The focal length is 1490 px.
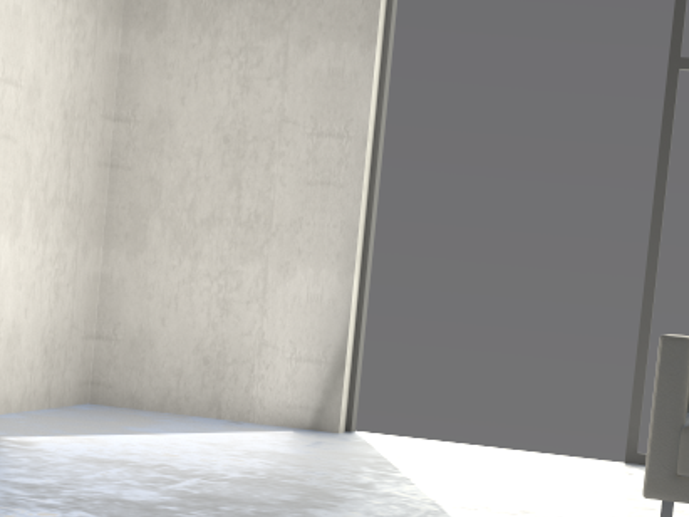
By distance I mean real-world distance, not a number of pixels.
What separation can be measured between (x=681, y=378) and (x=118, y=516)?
5.00ft

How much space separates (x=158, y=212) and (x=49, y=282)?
0.70 metres

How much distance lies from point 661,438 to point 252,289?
120 inches

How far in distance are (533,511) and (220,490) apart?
99cm

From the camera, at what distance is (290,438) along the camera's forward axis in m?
6.13

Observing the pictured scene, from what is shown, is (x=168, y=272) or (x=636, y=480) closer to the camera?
(x=636, y=480)

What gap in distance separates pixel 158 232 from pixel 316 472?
82.1 inches

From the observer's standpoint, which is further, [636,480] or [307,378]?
[307,378]

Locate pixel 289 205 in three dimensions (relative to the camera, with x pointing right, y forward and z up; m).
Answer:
(-0.25, 6.68, 0.23)

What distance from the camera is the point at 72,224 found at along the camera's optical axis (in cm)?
654

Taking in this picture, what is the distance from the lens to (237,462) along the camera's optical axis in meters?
5.14

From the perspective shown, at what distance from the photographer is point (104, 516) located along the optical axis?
12.2 ft

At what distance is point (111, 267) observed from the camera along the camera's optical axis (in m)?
6.86

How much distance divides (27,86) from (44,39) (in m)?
0.24

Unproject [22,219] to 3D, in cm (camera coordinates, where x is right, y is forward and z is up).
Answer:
(-130, 605, 16)

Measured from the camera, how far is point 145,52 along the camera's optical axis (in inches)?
270

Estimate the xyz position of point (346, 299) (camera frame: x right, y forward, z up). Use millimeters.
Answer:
(8, 6595, -184)

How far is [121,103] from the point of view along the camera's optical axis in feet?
22.6

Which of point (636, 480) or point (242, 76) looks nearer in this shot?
point (636, 480)

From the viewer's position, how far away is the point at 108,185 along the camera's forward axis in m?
6.88

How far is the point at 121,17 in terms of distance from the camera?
6.89m
